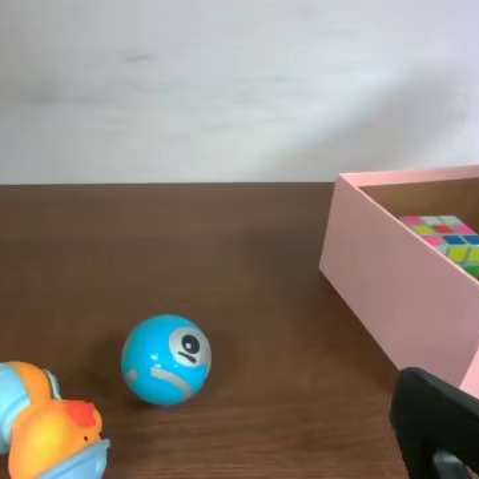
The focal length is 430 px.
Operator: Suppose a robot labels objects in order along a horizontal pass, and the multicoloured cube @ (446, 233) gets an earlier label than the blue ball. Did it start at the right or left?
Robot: Right
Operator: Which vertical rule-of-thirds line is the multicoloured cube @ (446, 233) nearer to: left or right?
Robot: Right
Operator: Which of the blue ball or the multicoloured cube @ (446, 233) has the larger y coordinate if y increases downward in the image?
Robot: The blue ball
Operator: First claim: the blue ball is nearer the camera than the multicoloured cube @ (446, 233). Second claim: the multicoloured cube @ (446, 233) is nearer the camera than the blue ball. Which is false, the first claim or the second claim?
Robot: The second claim
